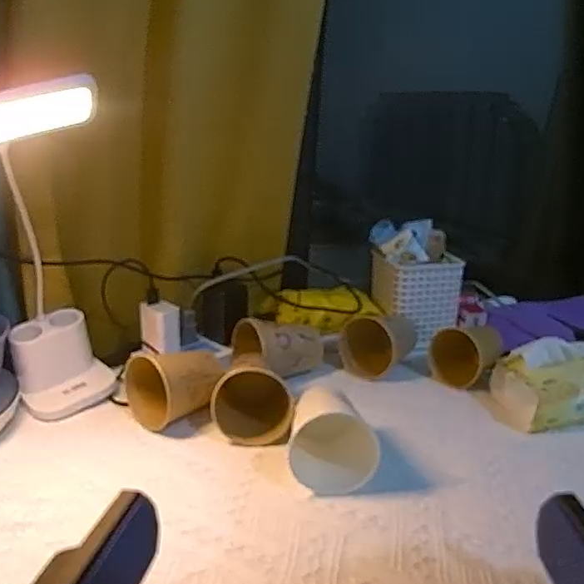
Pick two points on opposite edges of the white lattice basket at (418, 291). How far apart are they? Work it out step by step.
Actual size ≈ 10.8 cm
Edges: (377, 299), (458, 301)
Size in the image = √((458 − 377)² + (301 − 299)²) = 81 px
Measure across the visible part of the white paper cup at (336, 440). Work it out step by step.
Actual size ≈ 6.7 cm
Edges: (290, 440), (378, 440)
Size in the image = 378 − 290 = 88 px
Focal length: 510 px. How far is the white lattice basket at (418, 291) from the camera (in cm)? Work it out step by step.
Depth = focal length × actual size ÷ size in the image = 510 × 10.8 ÷ 81 = 68.0 cm
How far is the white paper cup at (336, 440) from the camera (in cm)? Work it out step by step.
Depth = focal length × actual size ÷ size in the image = 510 × 6.7 ÷ 88 = 38.8 cm
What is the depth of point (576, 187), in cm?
111.8
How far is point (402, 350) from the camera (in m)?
0.583
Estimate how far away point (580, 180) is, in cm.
110.8
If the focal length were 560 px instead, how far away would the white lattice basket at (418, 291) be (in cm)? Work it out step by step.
Depth = focal length × actual size ÷ size in the image = 560 × 10.8 ÷ 81 = 74.7 cm
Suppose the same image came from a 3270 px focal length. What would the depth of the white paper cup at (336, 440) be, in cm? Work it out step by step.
Depth = focal length × actual size ÷ size in the image = 3270 × 6.7 ÷ 88 = 249.0 cm
